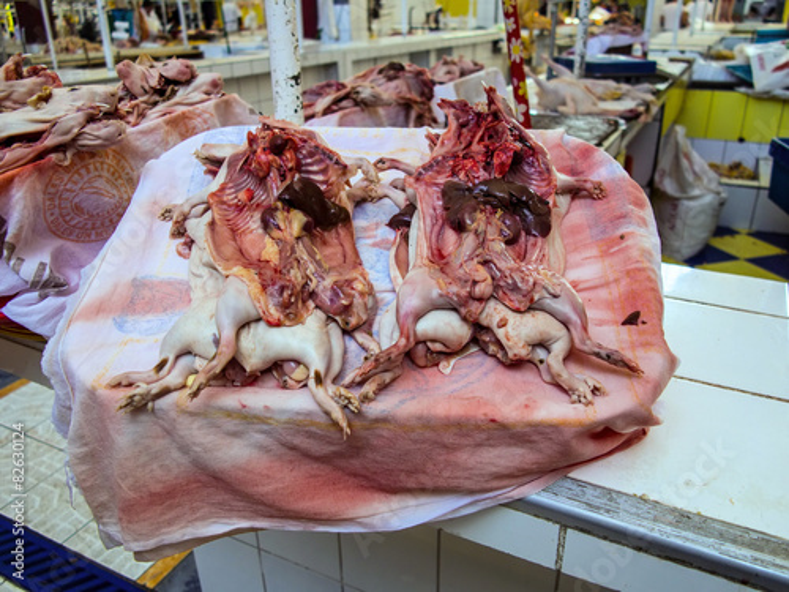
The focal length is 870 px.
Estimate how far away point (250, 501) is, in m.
1.20
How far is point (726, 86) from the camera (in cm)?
380.9
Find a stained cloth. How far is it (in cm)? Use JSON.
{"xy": [390, 431], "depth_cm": 113.2}
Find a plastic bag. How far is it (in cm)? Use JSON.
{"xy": [685, 198], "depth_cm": 322.4}
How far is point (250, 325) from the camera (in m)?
1.19
